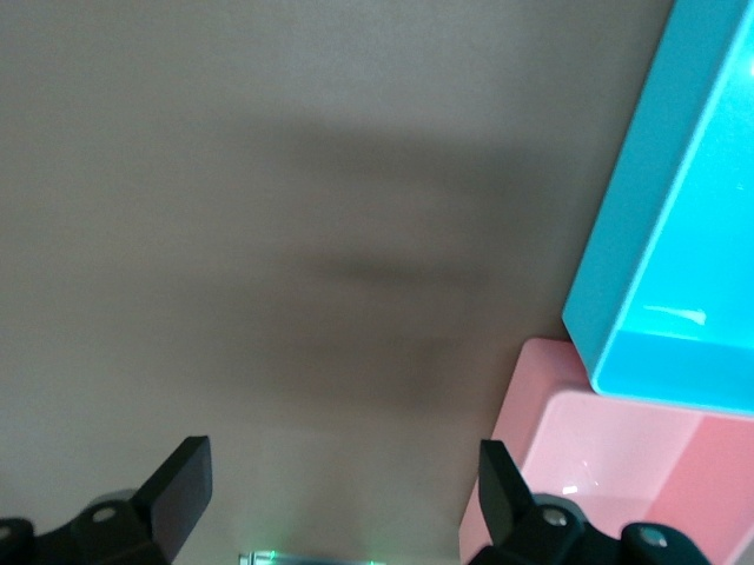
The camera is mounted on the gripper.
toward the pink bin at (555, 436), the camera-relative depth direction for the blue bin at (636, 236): farther
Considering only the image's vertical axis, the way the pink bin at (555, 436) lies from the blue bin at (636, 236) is down.
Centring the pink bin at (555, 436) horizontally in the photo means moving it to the left.
